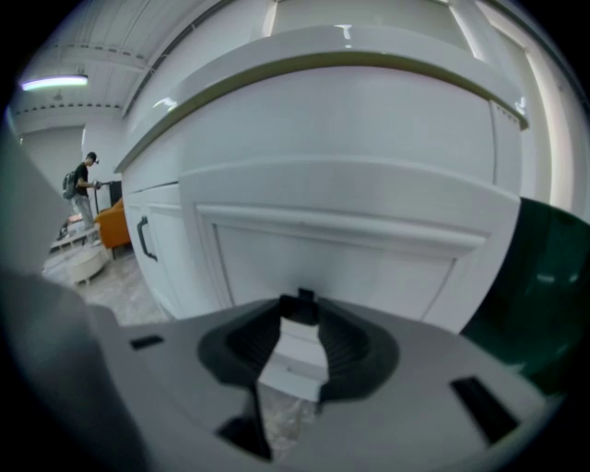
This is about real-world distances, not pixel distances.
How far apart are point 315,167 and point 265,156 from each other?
0.053 m

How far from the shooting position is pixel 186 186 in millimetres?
113

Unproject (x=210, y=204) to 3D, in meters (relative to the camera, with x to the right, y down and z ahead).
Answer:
(-0.076, -0.025, 0.110)

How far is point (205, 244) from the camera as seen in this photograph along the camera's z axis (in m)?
0.125

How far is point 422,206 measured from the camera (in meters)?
0.069

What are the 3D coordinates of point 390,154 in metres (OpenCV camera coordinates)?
(0.064, -0.054, 0.077)

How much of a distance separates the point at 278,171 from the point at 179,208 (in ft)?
0.607

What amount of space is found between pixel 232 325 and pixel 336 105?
0.156 meters

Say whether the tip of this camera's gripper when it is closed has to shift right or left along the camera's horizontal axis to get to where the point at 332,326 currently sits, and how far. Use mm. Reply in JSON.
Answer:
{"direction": "right", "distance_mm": 31}

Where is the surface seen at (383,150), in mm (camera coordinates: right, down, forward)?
(59, -57, 79)

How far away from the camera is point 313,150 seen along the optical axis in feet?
0.310

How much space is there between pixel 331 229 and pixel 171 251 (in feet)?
1.015

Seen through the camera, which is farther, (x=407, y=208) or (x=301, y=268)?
(x=301, y=268)

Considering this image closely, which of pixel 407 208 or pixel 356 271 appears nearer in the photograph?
pixel 407 208

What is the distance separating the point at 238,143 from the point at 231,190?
52 mm

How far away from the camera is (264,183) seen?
9.5 cm

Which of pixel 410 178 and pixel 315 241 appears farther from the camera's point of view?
pixel 315 241

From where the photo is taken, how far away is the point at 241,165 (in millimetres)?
95

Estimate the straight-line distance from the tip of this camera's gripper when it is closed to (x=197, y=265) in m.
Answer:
0.113

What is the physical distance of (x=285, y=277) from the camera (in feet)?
0.377

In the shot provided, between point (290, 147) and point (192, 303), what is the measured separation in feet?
1.267

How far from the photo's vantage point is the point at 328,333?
86 millimetres

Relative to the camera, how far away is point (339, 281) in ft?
0.345

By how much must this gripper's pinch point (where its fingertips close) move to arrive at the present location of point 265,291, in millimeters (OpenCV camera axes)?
(-22, 3, 17)

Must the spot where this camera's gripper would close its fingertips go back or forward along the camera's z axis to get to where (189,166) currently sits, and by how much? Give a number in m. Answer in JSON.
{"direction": "forward", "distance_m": 0.035}
